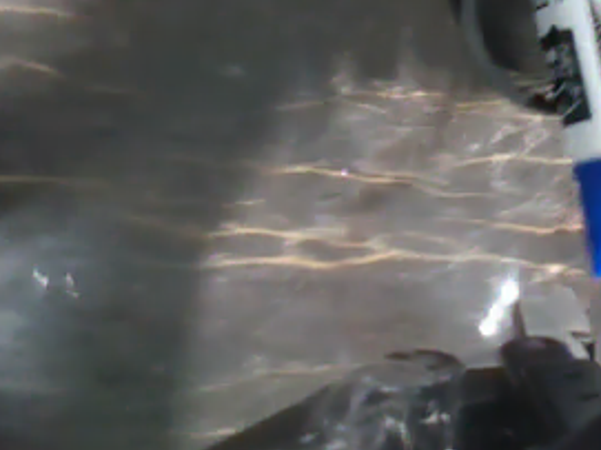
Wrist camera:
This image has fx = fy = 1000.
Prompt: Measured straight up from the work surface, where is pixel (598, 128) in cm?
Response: 10.9

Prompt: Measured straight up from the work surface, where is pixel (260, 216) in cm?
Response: 0.0

